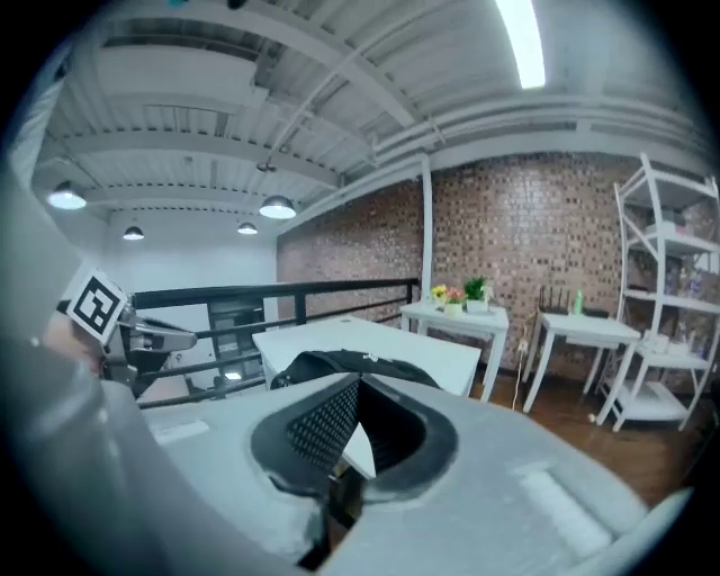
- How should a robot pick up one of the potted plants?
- Grip the pot gently and keep it upright.
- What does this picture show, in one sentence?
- A fisheye view past a grey gripper shows a loft-like room with white tables, potted flowers, a white shelving unit, a dark railing and hanging lamps.
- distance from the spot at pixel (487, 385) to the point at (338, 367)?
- about 3.9 ft
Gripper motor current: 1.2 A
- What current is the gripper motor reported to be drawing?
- 1.2 A
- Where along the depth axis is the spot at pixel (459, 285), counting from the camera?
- about 5.8 ft
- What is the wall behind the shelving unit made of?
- Brick
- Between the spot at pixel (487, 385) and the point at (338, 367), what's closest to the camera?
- the point at (338, 367)
